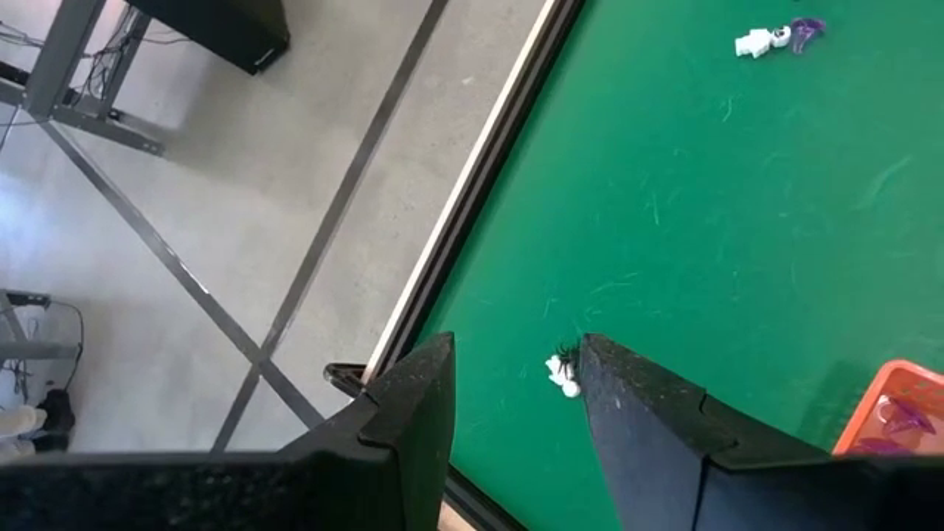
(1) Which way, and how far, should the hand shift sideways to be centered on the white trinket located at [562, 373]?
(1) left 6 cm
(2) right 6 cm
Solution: 2
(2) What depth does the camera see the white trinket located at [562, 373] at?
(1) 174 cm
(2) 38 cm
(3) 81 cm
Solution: 2
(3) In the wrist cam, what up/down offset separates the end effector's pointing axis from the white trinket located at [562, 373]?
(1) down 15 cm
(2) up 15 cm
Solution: 1
